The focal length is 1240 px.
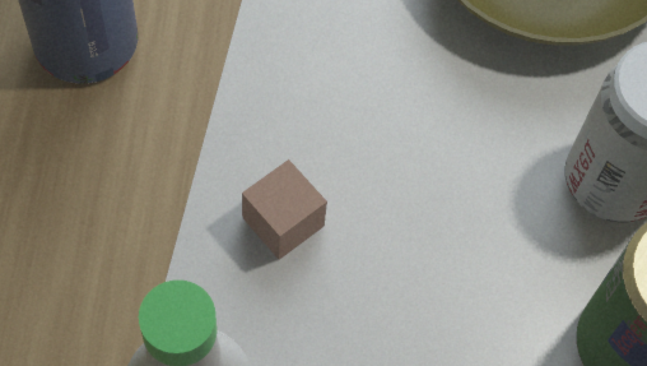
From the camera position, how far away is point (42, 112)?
0.78 metres

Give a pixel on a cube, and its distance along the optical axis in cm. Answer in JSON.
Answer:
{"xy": [283, 209], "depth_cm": 71.4}

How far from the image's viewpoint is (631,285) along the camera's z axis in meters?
0.63

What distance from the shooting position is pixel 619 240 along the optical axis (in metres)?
0.76

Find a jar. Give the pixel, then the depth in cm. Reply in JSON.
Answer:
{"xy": [643, 130], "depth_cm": 66.5}

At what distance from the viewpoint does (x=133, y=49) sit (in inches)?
30.93

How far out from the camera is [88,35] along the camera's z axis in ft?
2.40

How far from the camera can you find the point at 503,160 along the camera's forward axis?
2.545 feet

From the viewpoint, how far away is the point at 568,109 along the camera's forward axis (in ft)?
2.60
